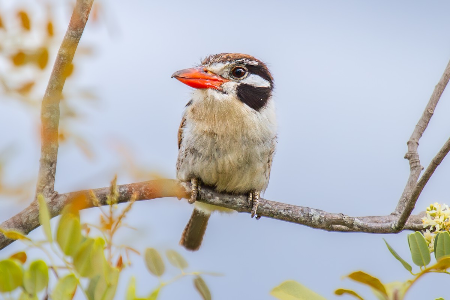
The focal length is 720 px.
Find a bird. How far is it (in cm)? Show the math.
Position in the image: (225, 134)
Endpoints: (195, 250), (239, 53)
Size in pixels = sqrt((239 - 195)^2 + (250 - 53)^2) = 202 px
Physical size ≈ 16.0 cm
Depth = focal length * physical size / size in pixels = 720 * 16.0 / 202 = 57.0 cm
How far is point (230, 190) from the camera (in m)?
0.584
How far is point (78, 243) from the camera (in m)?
0.322
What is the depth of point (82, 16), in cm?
42.6
